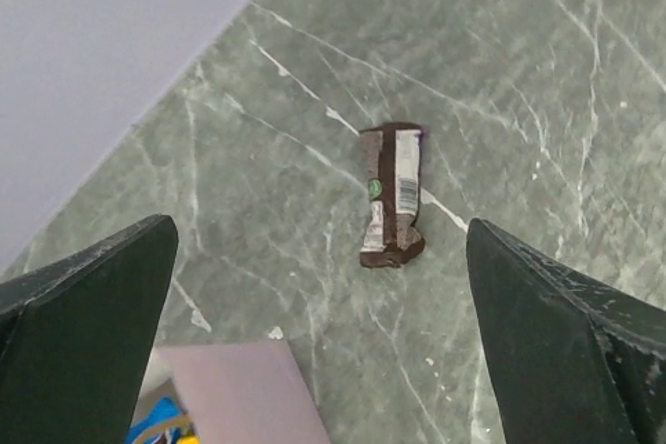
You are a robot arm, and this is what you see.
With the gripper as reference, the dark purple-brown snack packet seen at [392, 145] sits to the right.
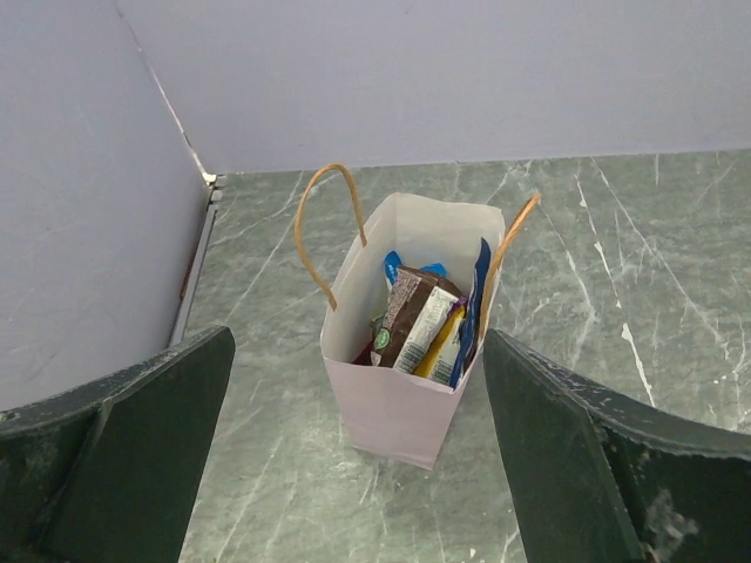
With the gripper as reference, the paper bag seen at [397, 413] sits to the right.
